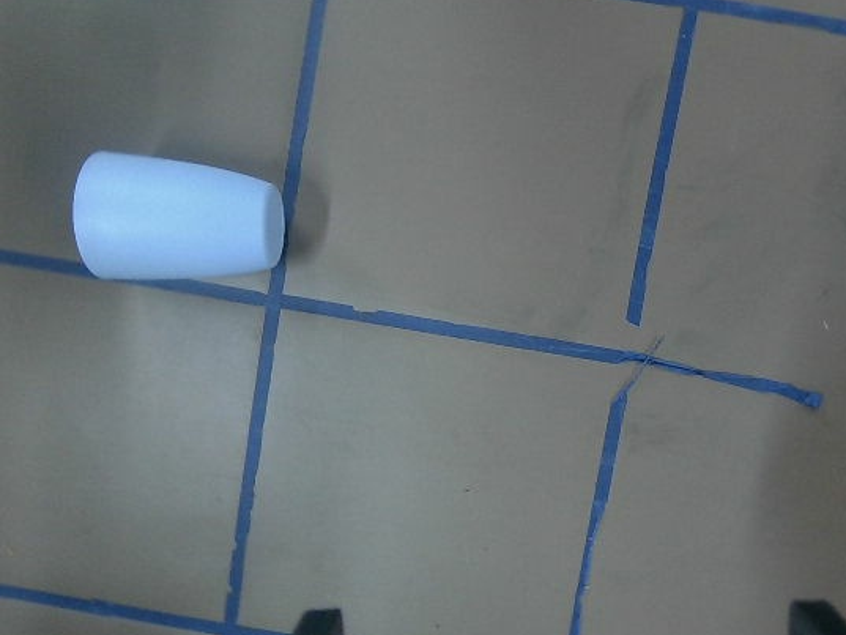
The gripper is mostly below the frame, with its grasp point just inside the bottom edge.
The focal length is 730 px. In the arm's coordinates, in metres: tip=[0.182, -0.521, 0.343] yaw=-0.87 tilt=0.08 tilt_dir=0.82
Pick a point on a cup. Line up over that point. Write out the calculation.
Cup: pixel (155, 218)
Where the gripper would land: (535, 431)
Error right in the image ≈ -0.223 m
Error up in the image ≈ 0.140 m
Image right, in the arm's axes = (cos(yaw), sin(yaw)) = (cos(-0.87), sin(-0.87)) = (0.645, -0.764)
Image up, in the arm's axes = (-sin(yaw), cos(yaw)) = (0.764, 0.645)
Move = error right × image right + error up × image up = -0.223 × (0.645, -0.764) + 0.140 × (0.764, 0.645) = (-0.037, 0.261) m
Target = tip + move = (0.182, -0.521) + (-0.037, 0.261) = (0.145, -0.260) m
Distance to move = √((-0.037)² + 0.261²) = 0.264 m
Already lined up (within 0.02 m)? 0.264 ≥ 0.02, so no
